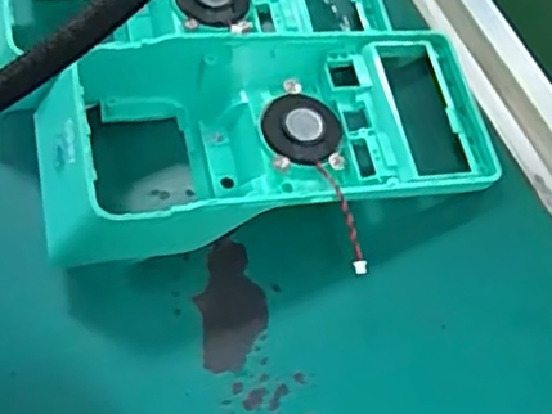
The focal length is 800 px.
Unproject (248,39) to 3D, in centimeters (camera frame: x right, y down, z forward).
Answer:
(-1.2, -7.2, 34.2)

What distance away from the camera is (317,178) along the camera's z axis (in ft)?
1.091

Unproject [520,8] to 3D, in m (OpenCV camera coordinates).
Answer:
(0.126, -0.102, 0.413)

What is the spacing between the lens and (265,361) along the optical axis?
323 millimetres

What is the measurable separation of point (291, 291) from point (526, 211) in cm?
10.7

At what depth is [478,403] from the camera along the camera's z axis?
314 mm

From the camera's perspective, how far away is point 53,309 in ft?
1.112

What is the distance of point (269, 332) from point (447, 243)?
0.274 ft

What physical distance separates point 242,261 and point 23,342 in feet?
0.317

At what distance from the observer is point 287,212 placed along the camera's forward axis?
0.346 metres

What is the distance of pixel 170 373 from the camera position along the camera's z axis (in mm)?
323

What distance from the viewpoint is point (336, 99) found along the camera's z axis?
1.147 ft

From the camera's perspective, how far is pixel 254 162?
0.334 metres

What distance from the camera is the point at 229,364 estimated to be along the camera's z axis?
0.322 m

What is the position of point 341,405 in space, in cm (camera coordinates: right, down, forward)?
(2.6, 7.7, 31.4)

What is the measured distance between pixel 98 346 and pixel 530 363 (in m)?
0.174

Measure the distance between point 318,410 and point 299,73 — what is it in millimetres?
145

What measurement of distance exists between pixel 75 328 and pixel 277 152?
4.40 inches
